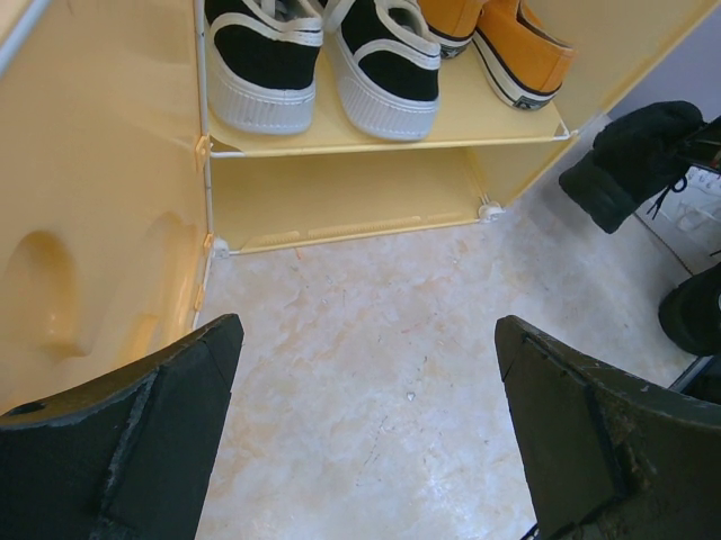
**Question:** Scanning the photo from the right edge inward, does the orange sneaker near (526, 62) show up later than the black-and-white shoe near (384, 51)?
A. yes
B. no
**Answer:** B

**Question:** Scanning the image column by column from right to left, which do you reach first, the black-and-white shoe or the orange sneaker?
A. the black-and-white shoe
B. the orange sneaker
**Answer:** B

